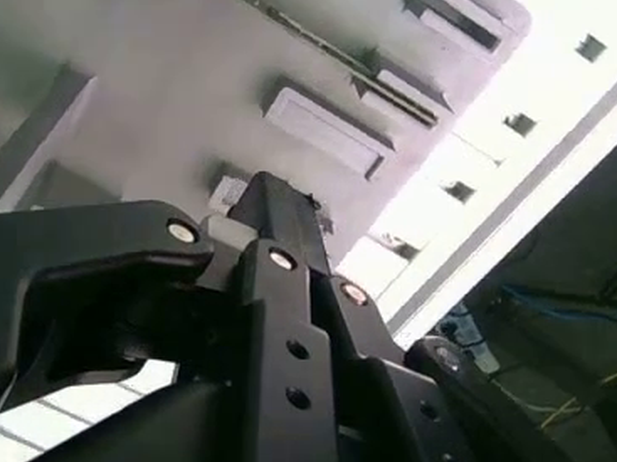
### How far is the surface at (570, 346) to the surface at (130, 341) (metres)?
About 1.440 metres apart.

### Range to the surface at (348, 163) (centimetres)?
29.5 centimetres, roughly.

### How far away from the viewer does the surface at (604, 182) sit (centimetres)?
About 123.8 centimetres.

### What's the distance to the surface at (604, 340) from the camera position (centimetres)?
Looks like 141.4 centimetres.

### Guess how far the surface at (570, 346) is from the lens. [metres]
That's 1.418 metres.

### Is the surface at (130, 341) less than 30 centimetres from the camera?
Yes

